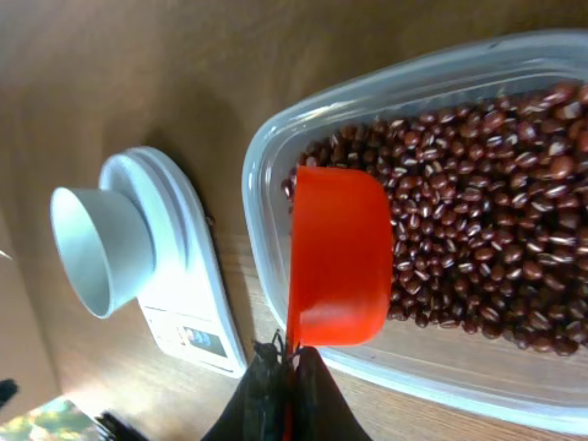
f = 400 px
the spot at 415,65 distance from viewpoint = 4.8 inches
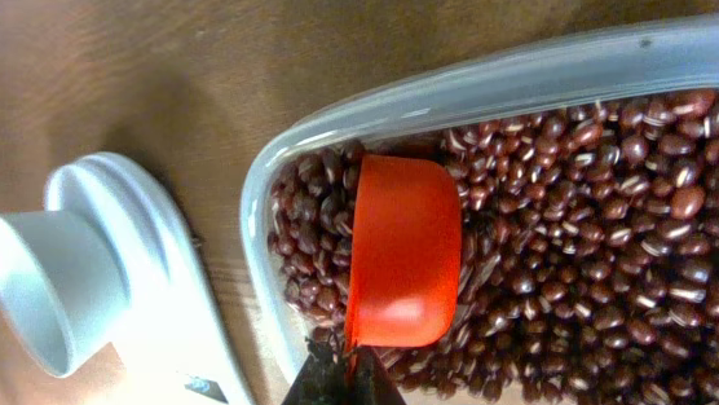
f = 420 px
the spot at 73,154 distance from viewpoint = 14.3 inches
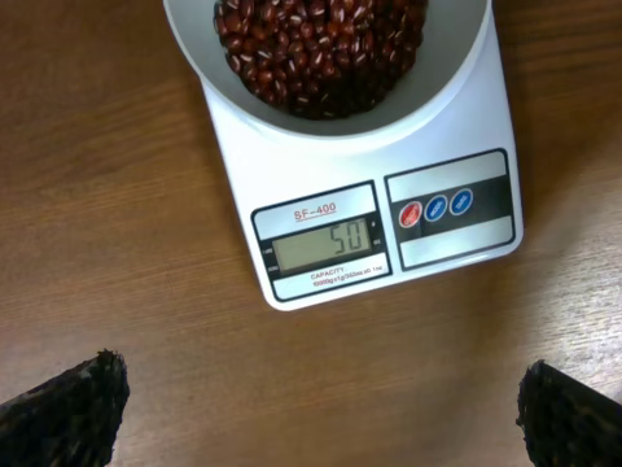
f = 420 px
the spot at 498,192 distance from viewpoint = 8.9 inches
